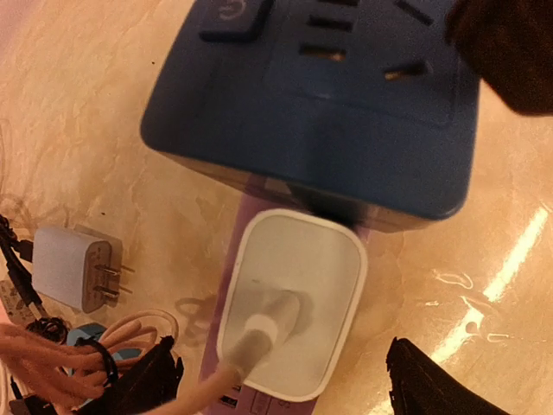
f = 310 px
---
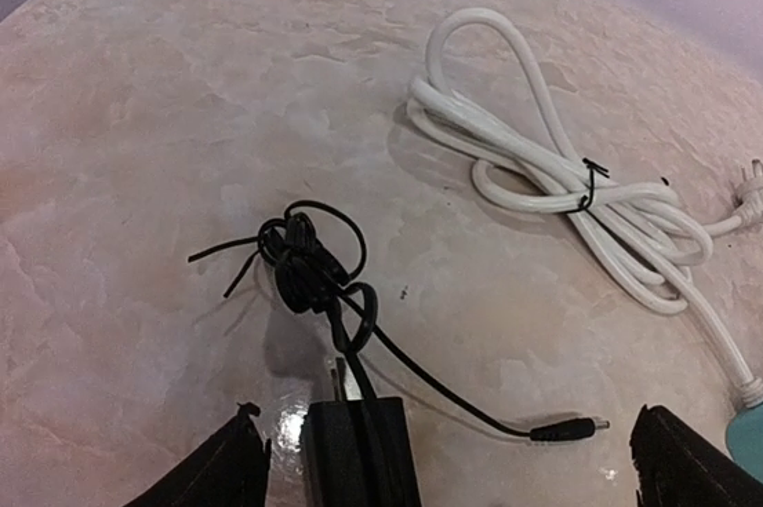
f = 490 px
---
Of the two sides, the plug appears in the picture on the right.
